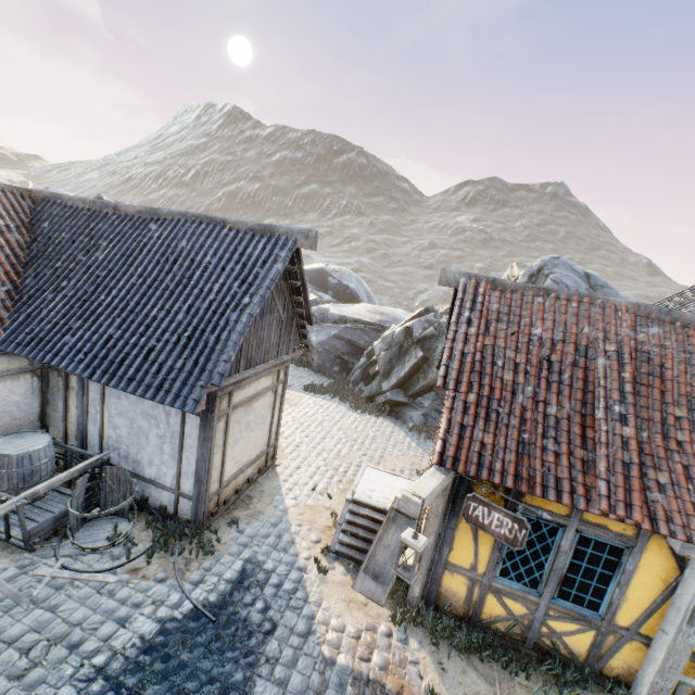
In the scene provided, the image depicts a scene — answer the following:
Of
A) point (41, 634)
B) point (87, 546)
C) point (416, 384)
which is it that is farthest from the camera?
point (416, 384)

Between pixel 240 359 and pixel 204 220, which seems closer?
pixel 240 359

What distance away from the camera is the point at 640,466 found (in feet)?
16.4

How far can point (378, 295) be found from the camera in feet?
154

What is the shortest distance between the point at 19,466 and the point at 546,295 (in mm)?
10269

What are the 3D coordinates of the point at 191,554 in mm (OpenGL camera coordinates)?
(-2829, -3756, -6309)

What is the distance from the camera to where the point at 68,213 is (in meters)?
8.27

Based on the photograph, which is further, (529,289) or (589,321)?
(529,289)

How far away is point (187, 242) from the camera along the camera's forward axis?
7.23m

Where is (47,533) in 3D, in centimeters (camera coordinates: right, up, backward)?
(-527, -327, -610)

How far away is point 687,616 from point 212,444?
7.53 m

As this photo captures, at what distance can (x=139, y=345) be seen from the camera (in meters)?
6.06

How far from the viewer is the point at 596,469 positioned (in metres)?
4.91

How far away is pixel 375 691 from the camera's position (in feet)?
15.7

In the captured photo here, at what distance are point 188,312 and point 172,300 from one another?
471 millimetres

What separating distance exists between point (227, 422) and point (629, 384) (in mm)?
6987

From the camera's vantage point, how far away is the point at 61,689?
422 cm

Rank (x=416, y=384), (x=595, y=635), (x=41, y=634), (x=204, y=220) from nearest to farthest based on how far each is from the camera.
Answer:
(x=41, y=634) < (x=595, y=635) < (x=204, y=220) < (x=416, y=384)

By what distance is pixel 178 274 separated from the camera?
22.6 ft

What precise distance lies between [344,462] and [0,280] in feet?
29.7

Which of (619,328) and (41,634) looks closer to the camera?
(41,634)

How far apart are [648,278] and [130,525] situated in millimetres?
102362

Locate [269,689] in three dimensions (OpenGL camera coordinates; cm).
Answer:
(-103, -451, -459)
